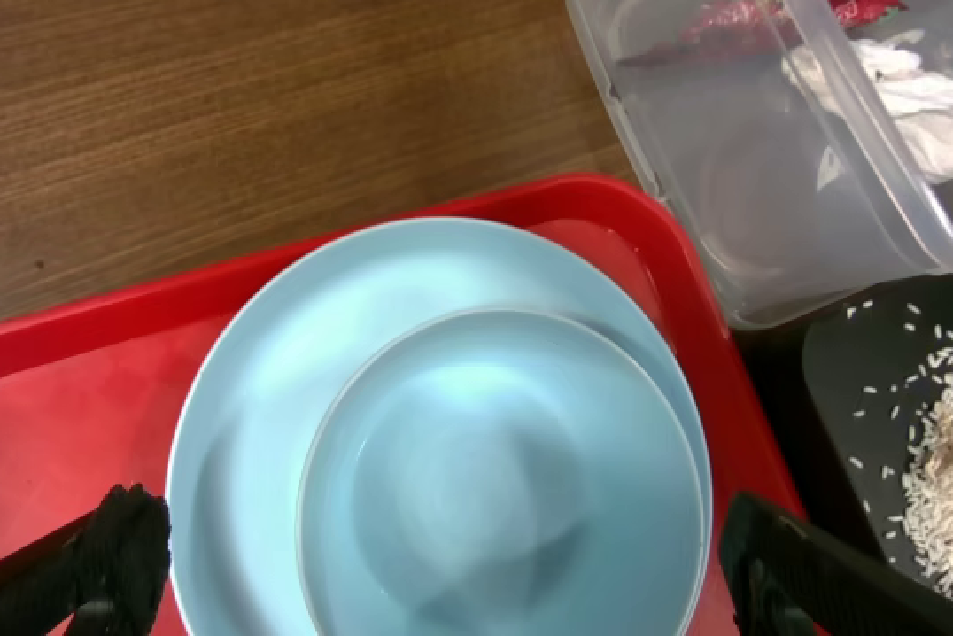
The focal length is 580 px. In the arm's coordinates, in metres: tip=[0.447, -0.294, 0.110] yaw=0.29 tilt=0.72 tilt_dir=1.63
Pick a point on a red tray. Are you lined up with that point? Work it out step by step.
Red tray: at (29, 411)
Going straight down, the gripper lands at: (380, 490)
Error right in the image: about -0.114 m
Error up in the image: about 0.024 m
Image right, in the arm's axes = (cos(yaw), sin(yaw)) = (cos(0.29), sin(0.29)) = (0.958, 0.286)
Image up, in the arm's axes = (-sin(yaw), cos(yaw)) = (-0.286, 0.958)
Move = error right * image right + error up * image up = -0.114 * (0.958, 0.286) + 0.024 * (-0.286, 0.958) = (-0.116, -0.010) m
Goal = tip + move = (0.447, -0.294) + (-0.116, -0.010) = (0.331, -0.304) m
Distance to move = sqrt((-0.116)^2 + (-0.010)^2) = 0.116 m
Lined up (within 0.02 m)? 0.116 >= 0.02, so no
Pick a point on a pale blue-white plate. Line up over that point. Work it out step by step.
Pale blue-white plate: at (502, 521)
Going straight down, the gripper lands at: (380, 490)
Error right in the image: about 0.045 m
Error up in the image: about -0.011 m
Image right, in the arm's axes = (cos(yaw), sin(yaw)) = (cos(0.29), sin(0.29)) = (0.958, 0.286)
Image up, in the arm's axes = (-sin(yaw), cos(yaw)) = (-0.286, 0.958)
Move = error right * image right + error up * image up = 0.045 * (0.958, 0.286) + (-0.011) * (-0.286, 0.958) = (0.046, 0.002) m
Goal = tip + move = (0.447, -0.294) + (0.046, 0.002) = (0.493, -0.292) m
Distance to move = sqrt(0.046^2 + 0.002^2) = 0.046 m
Lined up already (within 0.02 m)? 0.046 >= 0.02, so no
